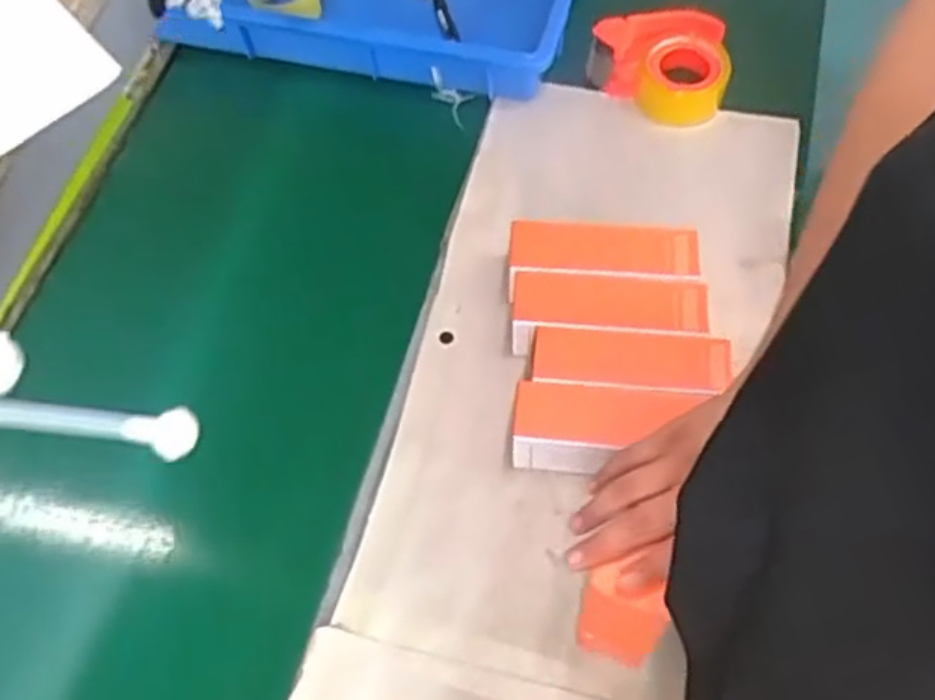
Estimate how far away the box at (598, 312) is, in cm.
83.3
